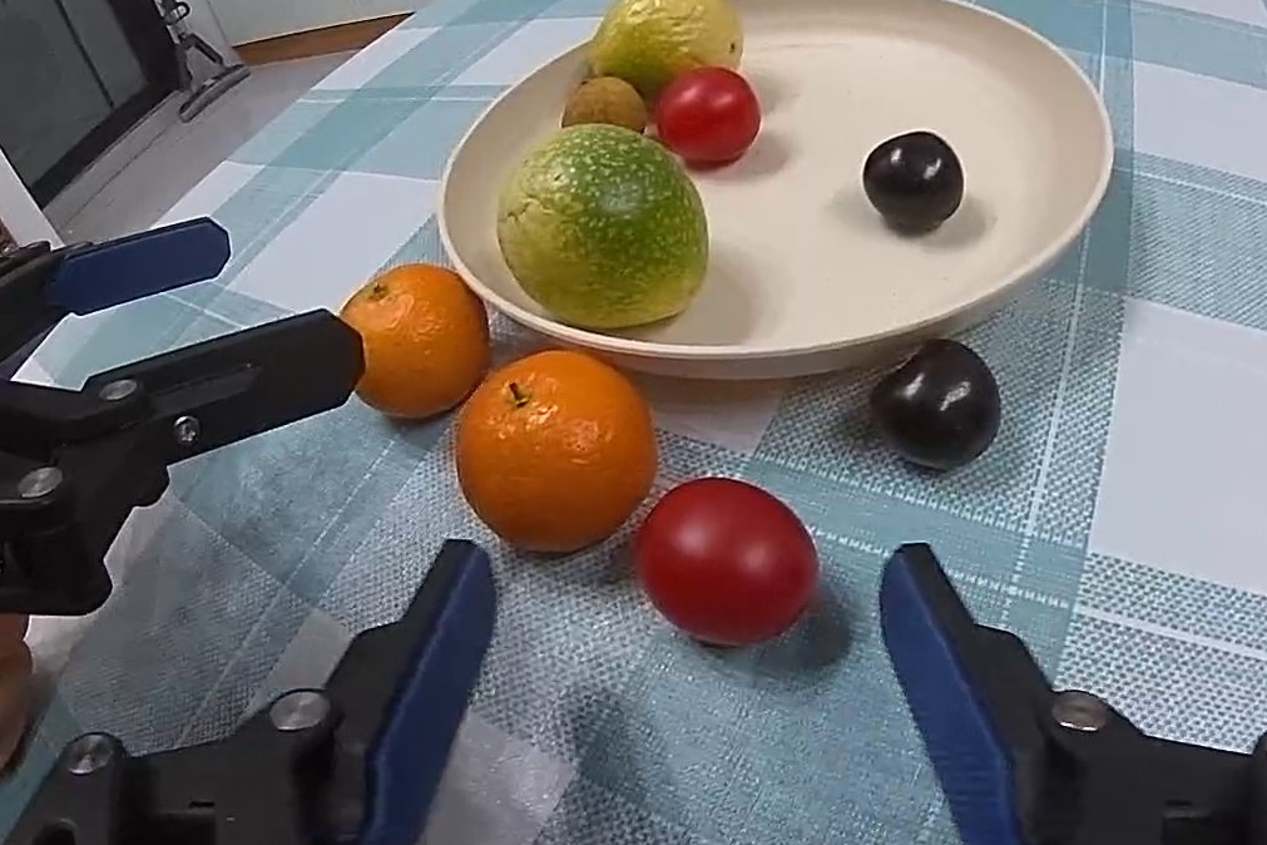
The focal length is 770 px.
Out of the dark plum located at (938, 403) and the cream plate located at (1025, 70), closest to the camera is the dark plum.
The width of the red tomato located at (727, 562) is 32 mm.
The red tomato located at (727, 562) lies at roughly 123 mm from the camera.
